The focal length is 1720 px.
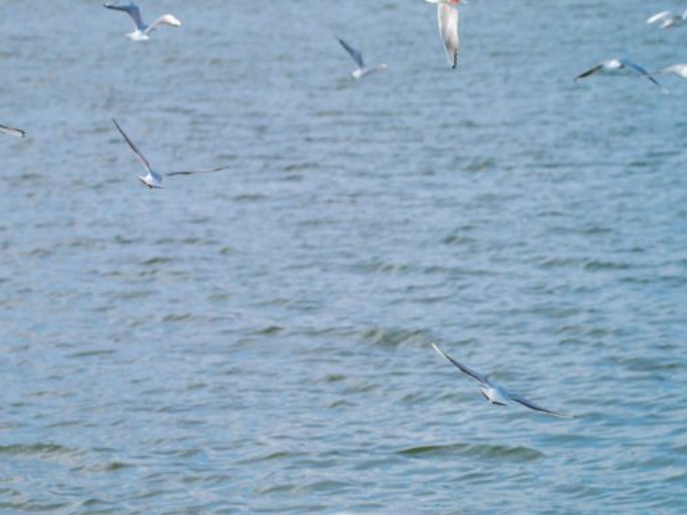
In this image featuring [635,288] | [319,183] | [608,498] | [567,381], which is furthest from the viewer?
[319,183]

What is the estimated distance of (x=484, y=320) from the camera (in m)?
18.6

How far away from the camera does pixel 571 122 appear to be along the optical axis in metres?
29.0

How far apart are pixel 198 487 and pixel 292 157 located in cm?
1372

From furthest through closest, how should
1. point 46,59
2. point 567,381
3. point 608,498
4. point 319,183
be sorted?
1. point 46,59
2. point 319,183
3. point 567,381
4. point 608,498

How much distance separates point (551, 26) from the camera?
39566 mm

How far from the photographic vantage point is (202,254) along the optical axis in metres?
21.8

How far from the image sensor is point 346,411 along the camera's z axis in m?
15.8

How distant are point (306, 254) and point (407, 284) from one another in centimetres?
184

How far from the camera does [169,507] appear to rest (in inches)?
529

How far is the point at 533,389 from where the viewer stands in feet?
53.5

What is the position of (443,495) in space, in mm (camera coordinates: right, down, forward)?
(800, 1900, 13719)

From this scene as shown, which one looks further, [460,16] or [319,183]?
[460,16]

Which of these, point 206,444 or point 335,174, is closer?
point 206,444

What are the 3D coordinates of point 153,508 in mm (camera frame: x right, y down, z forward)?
(-1491, 1975, 13444)

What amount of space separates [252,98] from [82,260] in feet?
36.6

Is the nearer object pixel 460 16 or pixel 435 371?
pixel 435 371

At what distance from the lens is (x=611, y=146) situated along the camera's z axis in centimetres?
2714

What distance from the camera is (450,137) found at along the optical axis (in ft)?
91.6

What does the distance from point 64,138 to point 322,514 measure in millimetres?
16792

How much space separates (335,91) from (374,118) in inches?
122

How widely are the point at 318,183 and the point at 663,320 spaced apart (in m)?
8.25

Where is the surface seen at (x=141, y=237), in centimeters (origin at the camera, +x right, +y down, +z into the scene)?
(-267, -27, 2264)
